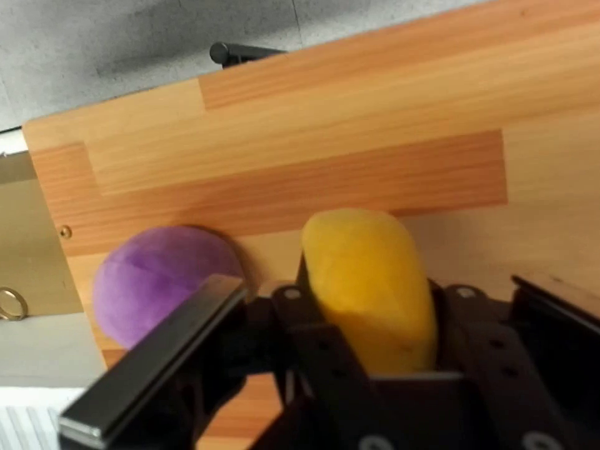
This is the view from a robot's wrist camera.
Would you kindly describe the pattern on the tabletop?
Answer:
It has a wood-grain pattern of lighter and darker brown planks.
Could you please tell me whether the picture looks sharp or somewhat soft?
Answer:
Somewhat soft and slightly blurry
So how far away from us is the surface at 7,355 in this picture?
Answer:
13.7 inches
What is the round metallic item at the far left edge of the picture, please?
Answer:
A gold-coloured ring
